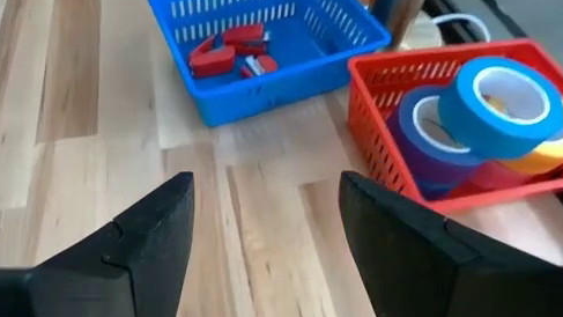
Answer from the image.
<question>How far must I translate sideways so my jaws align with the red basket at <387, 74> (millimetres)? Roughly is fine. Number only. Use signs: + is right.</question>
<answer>+99</answer>
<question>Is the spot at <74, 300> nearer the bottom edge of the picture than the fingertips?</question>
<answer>yes</answer>
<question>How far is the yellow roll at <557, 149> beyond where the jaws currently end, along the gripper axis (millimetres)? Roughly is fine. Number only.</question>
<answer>111</answer>
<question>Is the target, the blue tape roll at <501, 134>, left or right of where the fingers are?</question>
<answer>right</answer>
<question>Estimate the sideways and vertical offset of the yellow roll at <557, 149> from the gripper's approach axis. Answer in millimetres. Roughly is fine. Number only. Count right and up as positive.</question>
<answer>(+186, -40)</answer>
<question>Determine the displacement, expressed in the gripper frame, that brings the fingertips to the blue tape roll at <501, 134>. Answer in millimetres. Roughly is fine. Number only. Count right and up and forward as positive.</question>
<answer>(+135, -23, +94)</answer>
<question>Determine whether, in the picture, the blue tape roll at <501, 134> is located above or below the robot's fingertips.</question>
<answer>above</answer>
